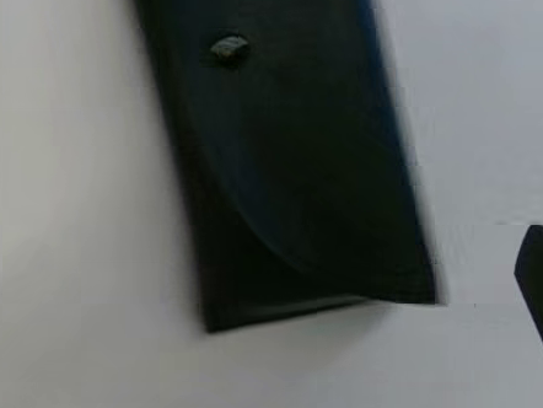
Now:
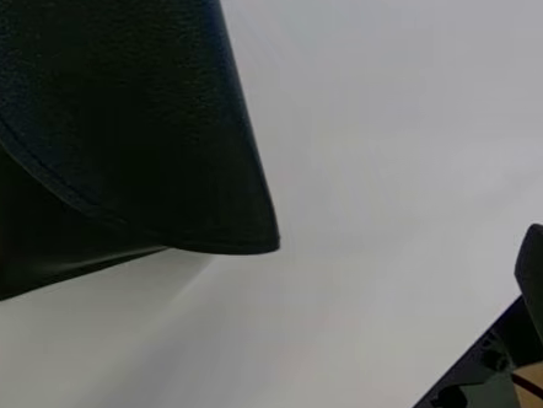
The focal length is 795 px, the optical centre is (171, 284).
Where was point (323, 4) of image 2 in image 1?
[488, 113]
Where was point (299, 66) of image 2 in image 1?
[466, 163]
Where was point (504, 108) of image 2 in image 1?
out of view
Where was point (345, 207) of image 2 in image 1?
[507, 283]
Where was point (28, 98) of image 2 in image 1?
[255, 170]
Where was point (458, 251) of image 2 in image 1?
out of view
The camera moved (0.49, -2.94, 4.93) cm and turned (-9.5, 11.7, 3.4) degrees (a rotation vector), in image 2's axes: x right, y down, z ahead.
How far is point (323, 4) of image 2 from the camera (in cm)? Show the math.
In image 1: (488, 113)
Lens distortion: small
With the camera's turn undone = (488, 113) rotated by (9.5, -11.7, -3.4) degrees = (308, -31)
Disparity in y = -31 - 4 = -35 px
Pixels from centre = -31 - 284 = -315 px
Depth = (focal length × move down - pixels from centre × move ahead) / disparity = (795 × (-2.94) - (-315) × 4.93) / (-35) = (-2337.3 - (-1552.95)) / (-35) = -784.35 / (-35) = 22.4 cm
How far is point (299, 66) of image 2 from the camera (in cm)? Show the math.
In image 1: (466, 163)
Lens distortion: small
With the camera's turn undone = (466, 163) rotated by (9.5, -11.7, -3.4) degrees = (289, 21)
Disparity in y = 21 - 66 = -45 px
Pixels from centre = 21 - 284 = -263 px
Depth = (focal length × move down - pixels from centre × move ahead) / disparity = (795 × (-2.94) - (-263) × 4.93) / (-45) = (-2337.3 - (-1296.59)) / (-45) = -1040.71 / (-45) = 23.1 cm
